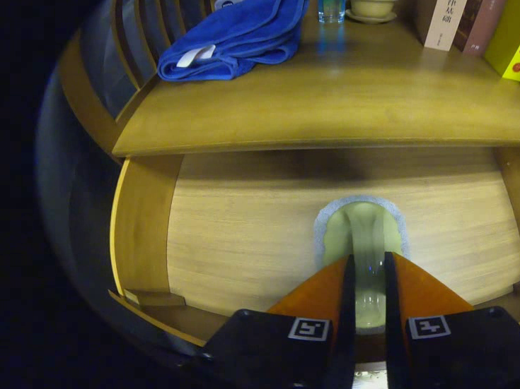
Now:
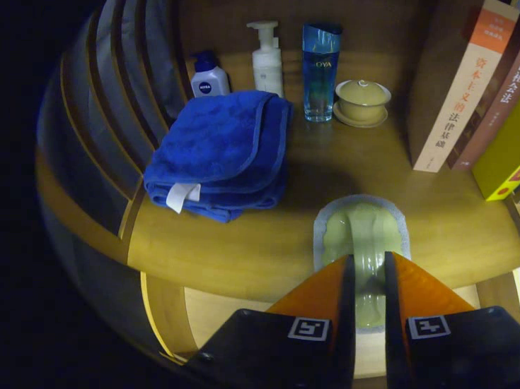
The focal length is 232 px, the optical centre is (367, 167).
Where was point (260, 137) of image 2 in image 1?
[279, 9]
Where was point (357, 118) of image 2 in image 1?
[368, 14]
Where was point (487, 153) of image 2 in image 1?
[493, 39]
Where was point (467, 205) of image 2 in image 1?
[484, 78]
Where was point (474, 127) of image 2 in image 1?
[475, 10]
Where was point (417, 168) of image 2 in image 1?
[428, 45]
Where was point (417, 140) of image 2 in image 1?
[425, 25]
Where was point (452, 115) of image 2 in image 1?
out of view
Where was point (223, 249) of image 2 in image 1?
[223, 100]
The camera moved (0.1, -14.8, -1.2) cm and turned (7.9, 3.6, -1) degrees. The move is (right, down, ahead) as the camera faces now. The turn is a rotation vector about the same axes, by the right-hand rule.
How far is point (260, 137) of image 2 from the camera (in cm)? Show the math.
Match in image 1: (279, 9)
Lens distortion: too large to triangulate
Depth ≈ 22.3 cm
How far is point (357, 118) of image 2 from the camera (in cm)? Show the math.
Match in image 1: (368, 14)
Lens distortion: too large to triangulate
Depth ≈ 32.8 cm
